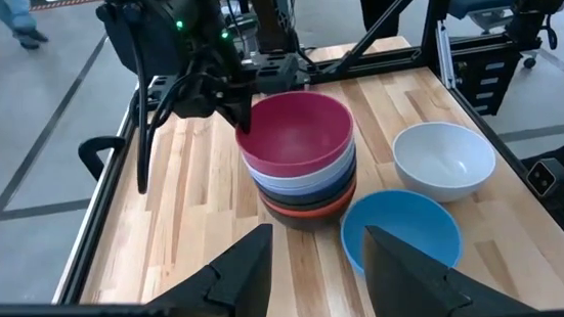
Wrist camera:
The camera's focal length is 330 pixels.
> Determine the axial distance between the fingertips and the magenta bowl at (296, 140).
Approx. 37.8 centimetres.
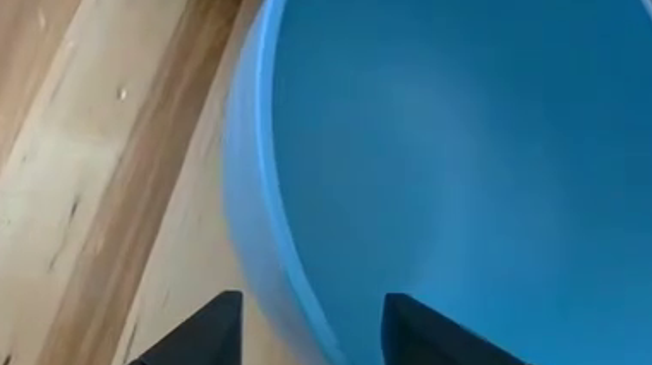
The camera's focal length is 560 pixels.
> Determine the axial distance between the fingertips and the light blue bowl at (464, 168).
Approx. 9.0 centimetres.
